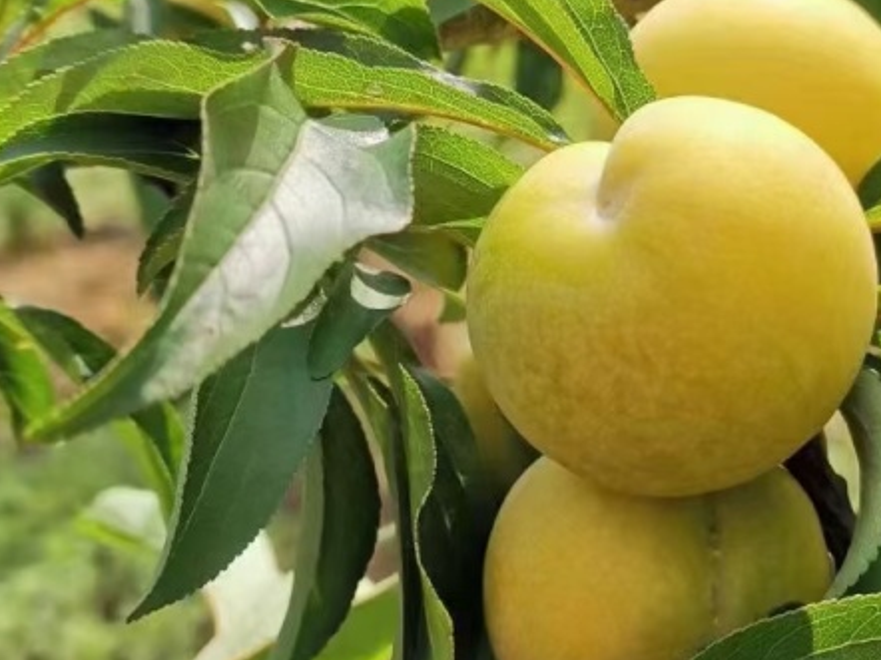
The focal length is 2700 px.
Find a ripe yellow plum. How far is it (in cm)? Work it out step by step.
Position in the image: (674, 296)
Opposite edges: (497, 397), (854, 198)
Size in the image = √((854 - 497)² + (397 - 198)²) = 409 px
Real size ≈ 4.8 cm
Depth = focal length × real size / size in the image = 2700 × 4.8 / 409 = 31.7 cm
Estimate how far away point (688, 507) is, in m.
0.340
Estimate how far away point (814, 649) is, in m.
0.310
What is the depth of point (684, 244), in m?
0.316
